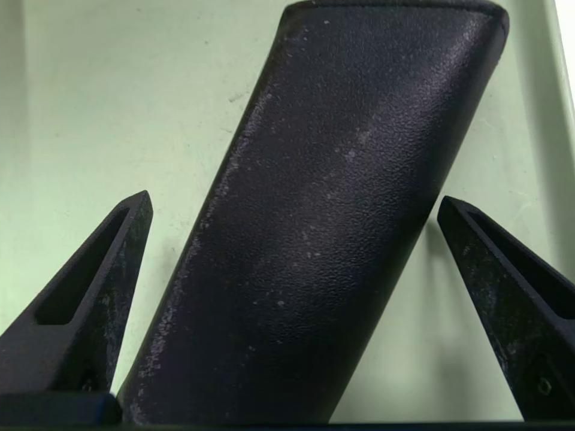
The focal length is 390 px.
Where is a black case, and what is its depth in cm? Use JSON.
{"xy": [317, 227], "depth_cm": 11.1}
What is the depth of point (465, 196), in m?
0.14
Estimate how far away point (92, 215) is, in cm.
18.2
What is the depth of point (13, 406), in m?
0.06
